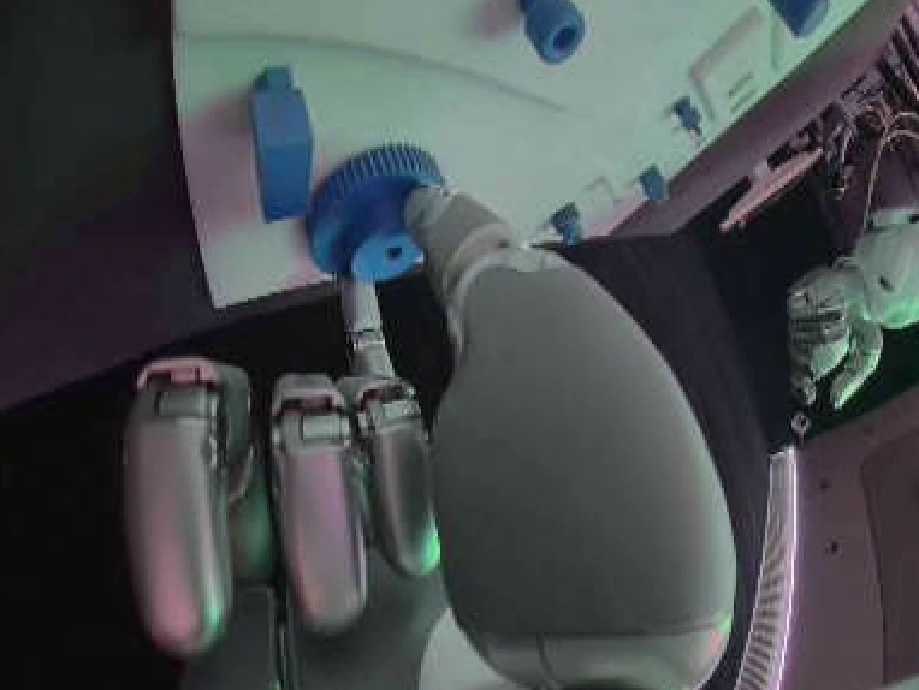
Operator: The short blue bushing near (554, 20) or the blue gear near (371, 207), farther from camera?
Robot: blue gear
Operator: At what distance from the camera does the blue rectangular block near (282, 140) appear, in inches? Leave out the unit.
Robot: 2.2
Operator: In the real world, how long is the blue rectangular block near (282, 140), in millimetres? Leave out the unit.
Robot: 31
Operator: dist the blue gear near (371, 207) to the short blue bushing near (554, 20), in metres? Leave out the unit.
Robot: 0.078
